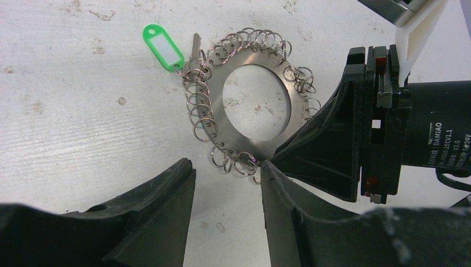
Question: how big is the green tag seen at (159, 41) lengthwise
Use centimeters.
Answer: 4.9

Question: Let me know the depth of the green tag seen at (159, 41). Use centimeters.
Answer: 22.5

